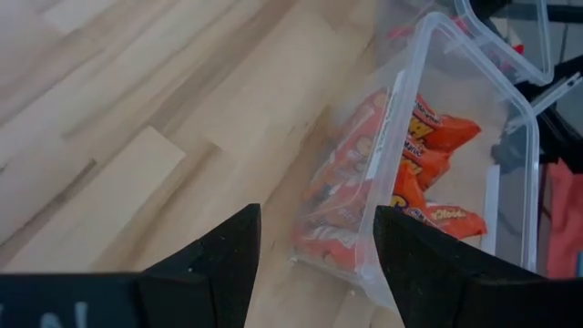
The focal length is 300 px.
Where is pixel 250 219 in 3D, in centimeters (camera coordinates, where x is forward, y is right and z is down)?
(8.8, -1.3, 1.6)

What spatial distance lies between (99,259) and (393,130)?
0.247 m

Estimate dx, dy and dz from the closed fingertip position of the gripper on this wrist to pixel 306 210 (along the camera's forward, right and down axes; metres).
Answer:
(0.211, 0.004, 0.029)

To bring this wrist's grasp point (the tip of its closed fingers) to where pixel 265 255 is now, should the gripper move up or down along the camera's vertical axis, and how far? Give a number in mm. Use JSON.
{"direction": "down", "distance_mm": 72}

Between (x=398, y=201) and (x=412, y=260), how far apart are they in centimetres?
17.3

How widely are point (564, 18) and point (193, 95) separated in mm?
637

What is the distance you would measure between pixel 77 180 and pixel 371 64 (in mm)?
388

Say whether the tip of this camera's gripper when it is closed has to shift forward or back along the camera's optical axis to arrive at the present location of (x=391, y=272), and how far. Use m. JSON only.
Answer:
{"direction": "back", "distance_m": 0.019}

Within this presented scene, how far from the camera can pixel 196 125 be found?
292 mm

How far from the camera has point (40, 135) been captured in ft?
0.750

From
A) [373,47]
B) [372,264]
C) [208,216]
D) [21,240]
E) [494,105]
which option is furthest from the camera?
[373,47]

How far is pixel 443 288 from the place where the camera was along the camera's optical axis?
0.215 feet

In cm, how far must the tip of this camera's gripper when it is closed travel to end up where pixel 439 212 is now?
18.8

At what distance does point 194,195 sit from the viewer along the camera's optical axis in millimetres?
278

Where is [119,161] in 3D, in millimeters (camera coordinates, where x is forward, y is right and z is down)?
(253, -150, -4)

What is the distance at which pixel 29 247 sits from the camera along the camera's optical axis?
0.701 feet

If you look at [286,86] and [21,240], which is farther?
[286,86]

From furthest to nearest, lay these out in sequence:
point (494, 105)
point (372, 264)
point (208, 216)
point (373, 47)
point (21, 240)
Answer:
point (373, 47) > point (494, 105) > point (208, 216) > point (21, 240) > point (372, 264)

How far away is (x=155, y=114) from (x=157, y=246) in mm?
120

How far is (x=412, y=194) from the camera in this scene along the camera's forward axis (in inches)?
9.39

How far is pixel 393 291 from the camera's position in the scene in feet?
0.289

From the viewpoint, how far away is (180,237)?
0.873 feet

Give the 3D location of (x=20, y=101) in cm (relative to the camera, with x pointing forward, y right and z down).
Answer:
(22.6, -21.1, -5.1)

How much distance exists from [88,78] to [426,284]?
29.5cm

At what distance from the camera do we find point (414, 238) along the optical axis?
7.6cm

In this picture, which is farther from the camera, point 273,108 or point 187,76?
point 273,108

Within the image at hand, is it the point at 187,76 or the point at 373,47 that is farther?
the point at 373,47
